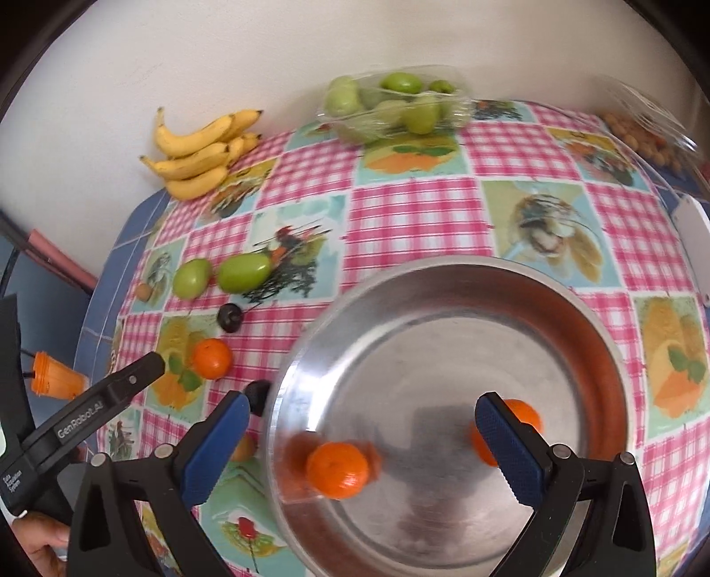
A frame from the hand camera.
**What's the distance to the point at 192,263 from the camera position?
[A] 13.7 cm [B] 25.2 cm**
B

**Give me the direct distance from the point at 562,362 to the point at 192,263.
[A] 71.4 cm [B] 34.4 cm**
B

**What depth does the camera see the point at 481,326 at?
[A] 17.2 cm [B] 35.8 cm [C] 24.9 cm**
A

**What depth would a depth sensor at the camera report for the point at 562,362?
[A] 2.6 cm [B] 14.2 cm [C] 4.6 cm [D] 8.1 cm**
B

